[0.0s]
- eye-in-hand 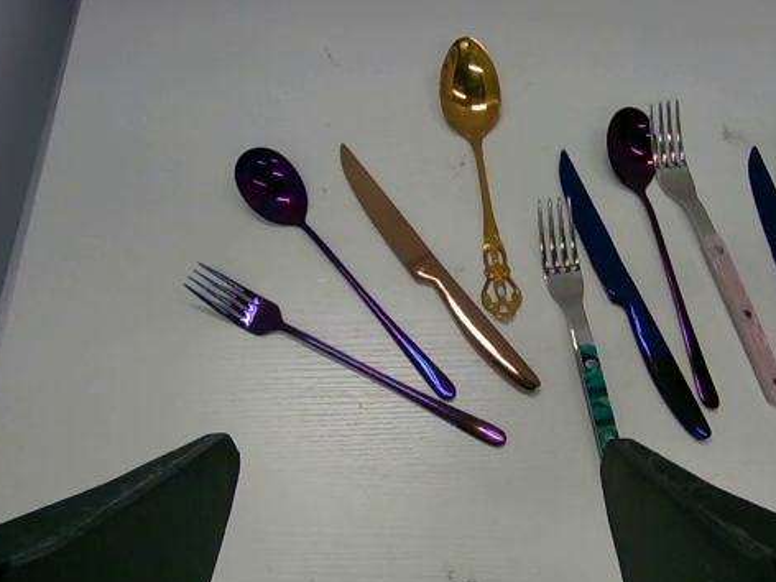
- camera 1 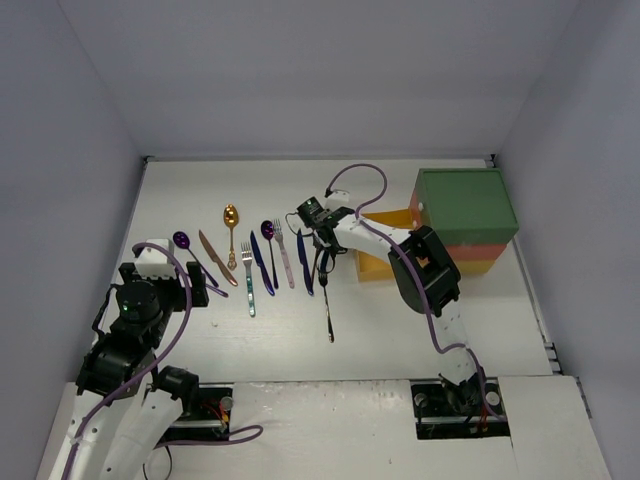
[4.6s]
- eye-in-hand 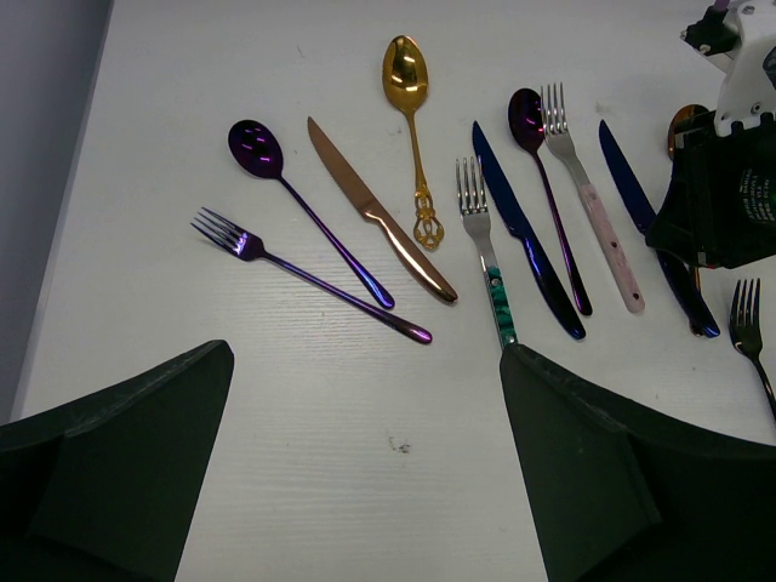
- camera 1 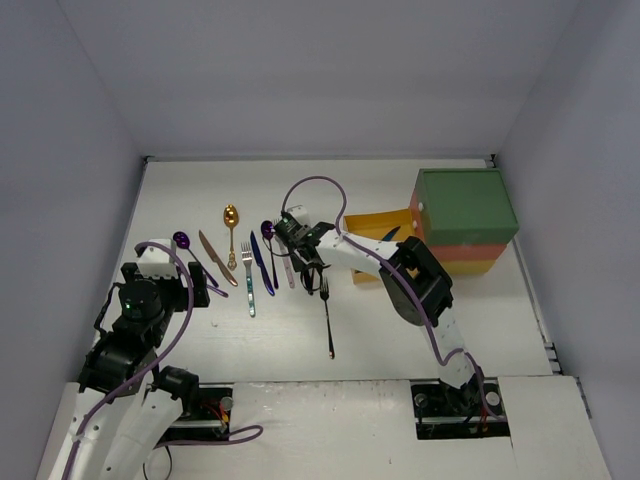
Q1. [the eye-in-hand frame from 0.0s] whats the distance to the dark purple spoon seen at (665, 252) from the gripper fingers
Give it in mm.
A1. About 320mm.

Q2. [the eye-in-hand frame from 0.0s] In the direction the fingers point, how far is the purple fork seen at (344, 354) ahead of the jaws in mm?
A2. Roughly 176mm ahead of the tips.

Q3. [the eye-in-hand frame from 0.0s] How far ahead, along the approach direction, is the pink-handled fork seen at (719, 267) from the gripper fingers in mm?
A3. 231mm along the approach axis.

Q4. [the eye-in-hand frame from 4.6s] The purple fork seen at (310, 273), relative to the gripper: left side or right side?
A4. The answer is left.

